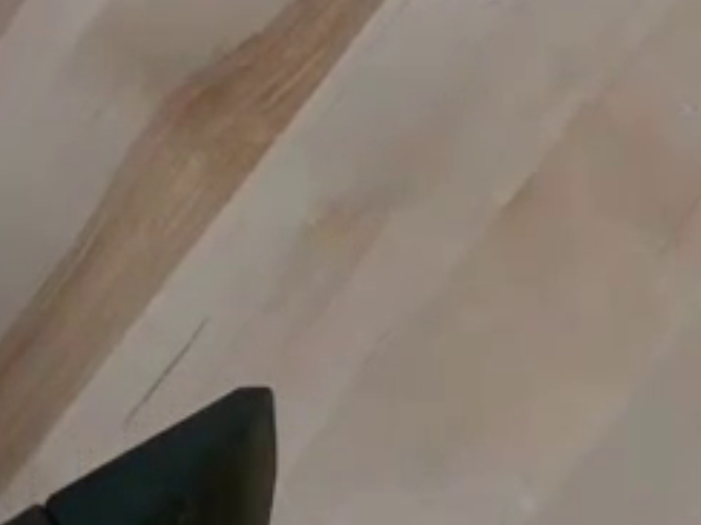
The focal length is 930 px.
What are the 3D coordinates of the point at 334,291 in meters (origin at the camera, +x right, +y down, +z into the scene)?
(-0.003, 0.006, 0.189)

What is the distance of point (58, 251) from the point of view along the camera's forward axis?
198 mm

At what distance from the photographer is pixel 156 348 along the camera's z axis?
197 mm

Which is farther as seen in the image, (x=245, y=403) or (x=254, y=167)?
(x=254, y=167)

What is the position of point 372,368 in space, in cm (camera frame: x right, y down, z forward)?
(0.5, 2.2, 18.9)

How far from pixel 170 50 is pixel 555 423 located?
0.107 meters

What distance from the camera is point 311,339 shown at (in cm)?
19.1

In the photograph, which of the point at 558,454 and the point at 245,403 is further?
the point at 558,454

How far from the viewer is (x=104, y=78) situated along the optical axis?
0.194 metres

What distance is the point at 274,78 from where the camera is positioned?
18.8 cm

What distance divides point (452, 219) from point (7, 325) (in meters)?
0.095

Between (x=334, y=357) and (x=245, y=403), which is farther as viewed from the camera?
(x=334, y=357)

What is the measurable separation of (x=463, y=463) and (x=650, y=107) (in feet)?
0.262

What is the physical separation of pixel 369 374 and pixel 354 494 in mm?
26

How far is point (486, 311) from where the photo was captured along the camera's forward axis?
0.184 meters

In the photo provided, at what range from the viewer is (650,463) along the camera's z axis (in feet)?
0.592

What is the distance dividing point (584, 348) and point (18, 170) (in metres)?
0.120

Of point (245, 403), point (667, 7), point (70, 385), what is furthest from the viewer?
point (70, 385)

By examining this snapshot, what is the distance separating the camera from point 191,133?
0.628ft

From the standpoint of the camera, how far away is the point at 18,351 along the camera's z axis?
0.202m

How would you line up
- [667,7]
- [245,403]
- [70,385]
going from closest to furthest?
[245,403]
[667,7]
[70,385]

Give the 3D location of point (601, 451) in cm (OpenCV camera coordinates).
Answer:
(5.1, 3.8, 18.2)

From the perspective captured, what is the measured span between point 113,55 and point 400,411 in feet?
0.301
